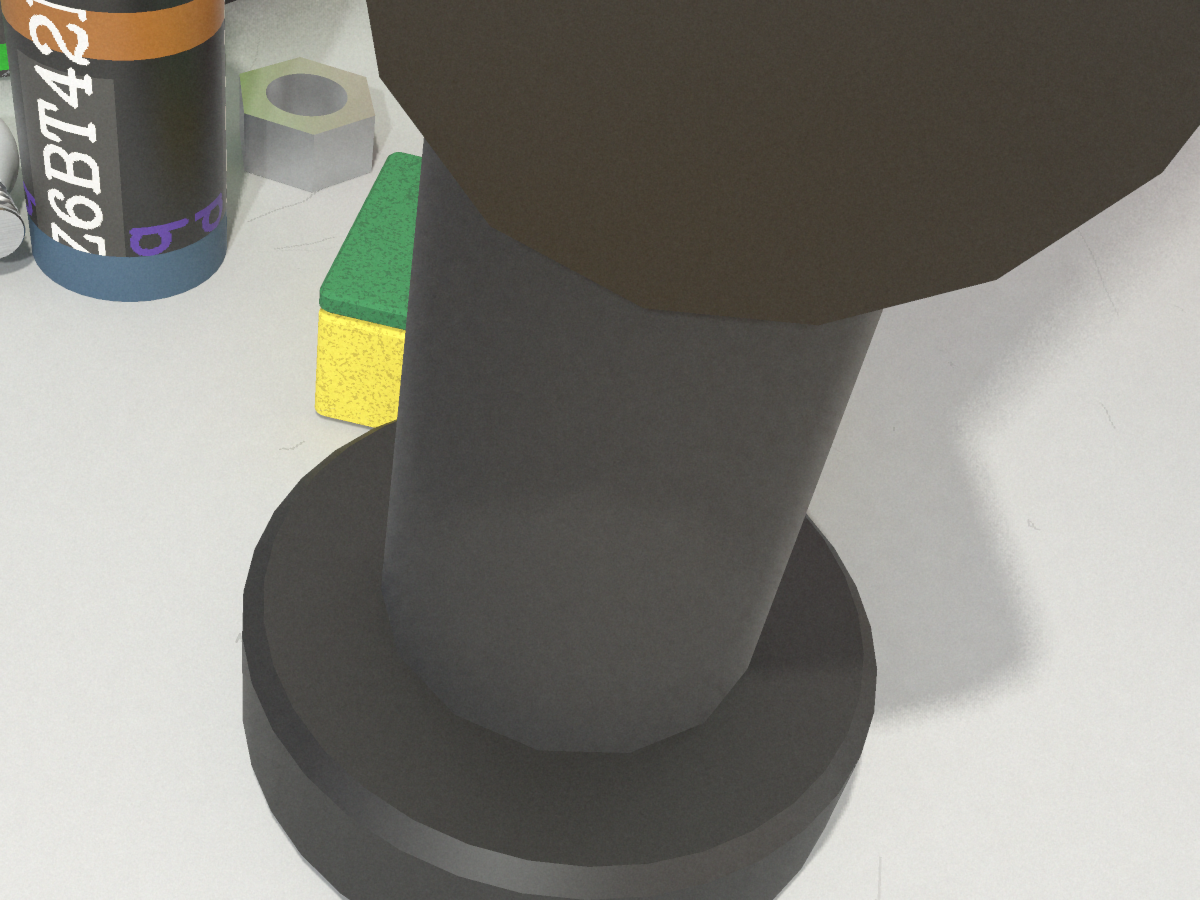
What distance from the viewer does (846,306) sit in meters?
0.18

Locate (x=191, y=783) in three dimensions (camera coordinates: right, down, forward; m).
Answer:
(-0.081, 0.066, 0.290)

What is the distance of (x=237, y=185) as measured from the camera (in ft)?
1.44

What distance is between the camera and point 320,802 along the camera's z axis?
0.26 metres

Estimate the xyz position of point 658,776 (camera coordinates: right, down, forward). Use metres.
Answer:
(0.011, 0.060, 0.268)

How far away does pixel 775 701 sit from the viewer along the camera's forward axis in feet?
0.94

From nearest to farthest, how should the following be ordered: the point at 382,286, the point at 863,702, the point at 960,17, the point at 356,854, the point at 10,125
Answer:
the point at 960,17, the point at 356,854, the point at 863,702, the point at 382,286, the point at 10,125

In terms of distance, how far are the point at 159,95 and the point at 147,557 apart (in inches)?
4.43

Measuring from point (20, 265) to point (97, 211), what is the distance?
39mm

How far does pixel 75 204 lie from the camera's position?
0.37 m

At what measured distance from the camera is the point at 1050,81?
15.9cm

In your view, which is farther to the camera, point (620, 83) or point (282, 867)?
point (282, 867)

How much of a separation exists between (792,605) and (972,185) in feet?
0.49

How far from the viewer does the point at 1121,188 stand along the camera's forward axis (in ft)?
0.56

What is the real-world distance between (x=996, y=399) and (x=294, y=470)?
202 millimetres

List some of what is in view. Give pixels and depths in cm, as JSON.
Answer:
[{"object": "nut", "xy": [306, 139], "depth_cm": 42.9}]

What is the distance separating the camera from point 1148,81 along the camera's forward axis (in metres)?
0.16

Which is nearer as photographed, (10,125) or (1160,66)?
(1160,66)
